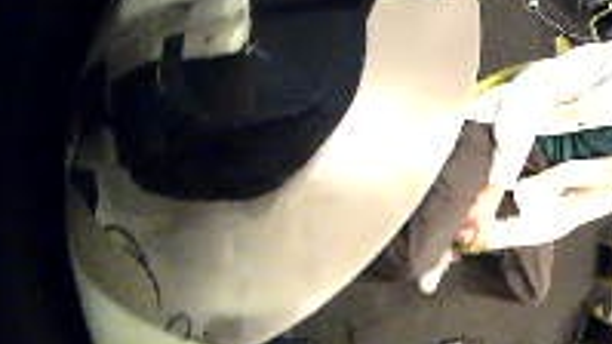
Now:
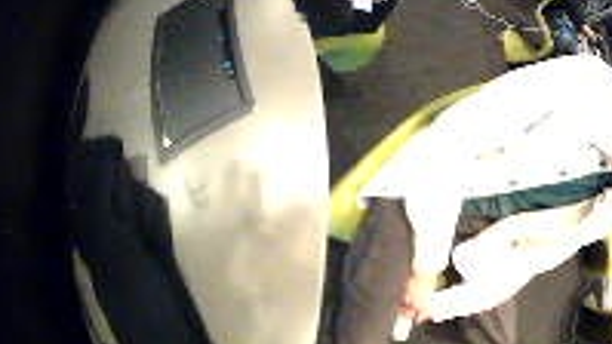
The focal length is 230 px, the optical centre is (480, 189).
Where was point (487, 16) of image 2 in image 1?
[544, 21]
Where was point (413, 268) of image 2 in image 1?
[488, 180]
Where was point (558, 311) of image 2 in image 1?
[567, 313]
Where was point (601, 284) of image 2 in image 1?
[611, 296]
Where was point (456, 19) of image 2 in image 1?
[517, 20]
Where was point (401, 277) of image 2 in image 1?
[476, 185]
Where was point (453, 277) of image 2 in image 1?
[510, 210]
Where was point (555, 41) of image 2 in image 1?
hidden
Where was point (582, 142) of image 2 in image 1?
out of view
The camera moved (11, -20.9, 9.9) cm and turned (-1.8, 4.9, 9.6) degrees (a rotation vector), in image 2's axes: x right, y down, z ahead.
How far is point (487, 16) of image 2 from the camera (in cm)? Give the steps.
In image 1: (544, 21)
Lens distortion: too large to triangulate
Estimated depth: about 175.5 cm
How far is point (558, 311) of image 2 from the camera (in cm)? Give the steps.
In image 1: (567, 313)
Lens distortion: too large to triangulate
Estimated depth: about 204.4 cm
